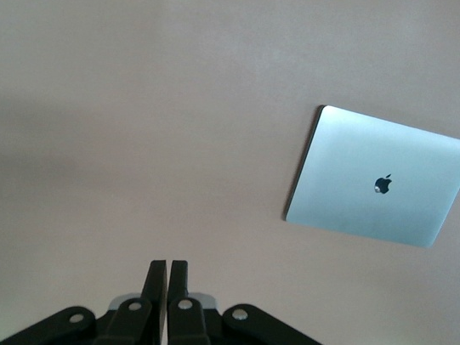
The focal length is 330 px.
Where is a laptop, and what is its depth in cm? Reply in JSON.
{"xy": [377, 178], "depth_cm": 57.4}
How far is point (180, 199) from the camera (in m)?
0.550
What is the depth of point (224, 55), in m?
0.498
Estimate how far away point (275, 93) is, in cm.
52.2
